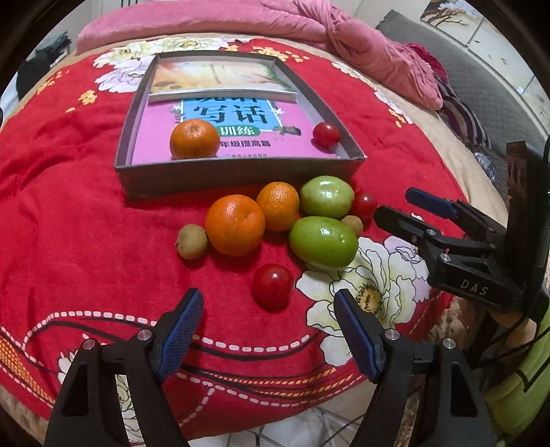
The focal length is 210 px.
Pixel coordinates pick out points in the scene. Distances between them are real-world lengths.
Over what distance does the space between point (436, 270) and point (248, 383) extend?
0.138 m

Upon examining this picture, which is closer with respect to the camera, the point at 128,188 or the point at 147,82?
the point at 128,188

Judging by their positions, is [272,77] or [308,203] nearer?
[308,203]

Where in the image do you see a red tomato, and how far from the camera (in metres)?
(326, 134), 0.211 metres

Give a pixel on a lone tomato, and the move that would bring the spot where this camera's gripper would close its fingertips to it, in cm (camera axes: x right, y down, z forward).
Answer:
[272,286], offset (0.1, -0.2, 0.3)

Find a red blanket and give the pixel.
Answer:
[86,220]

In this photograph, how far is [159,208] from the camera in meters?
0.144

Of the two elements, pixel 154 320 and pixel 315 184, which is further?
pixel 315 184

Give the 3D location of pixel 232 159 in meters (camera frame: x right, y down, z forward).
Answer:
(-0.027, -0.053, 0.142)

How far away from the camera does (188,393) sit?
104 mm

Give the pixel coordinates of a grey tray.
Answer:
(241,174)

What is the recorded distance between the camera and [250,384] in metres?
0.121

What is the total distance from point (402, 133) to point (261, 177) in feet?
1.091

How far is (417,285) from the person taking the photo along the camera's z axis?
0.601 ft

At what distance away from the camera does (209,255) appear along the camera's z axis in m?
0.147

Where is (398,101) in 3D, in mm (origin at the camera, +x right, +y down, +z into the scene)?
(403, -424, 481)

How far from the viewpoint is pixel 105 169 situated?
0.145 meters

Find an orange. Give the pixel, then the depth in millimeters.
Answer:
(194, 138), 141 millimeters

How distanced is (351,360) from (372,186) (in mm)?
184

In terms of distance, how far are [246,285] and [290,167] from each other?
0.100m

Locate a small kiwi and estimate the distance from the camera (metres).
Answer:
(191,241), 0.132 metres

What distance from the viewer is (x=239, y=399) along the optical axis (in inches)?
4.52

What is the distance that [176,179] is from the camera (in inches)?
5.61
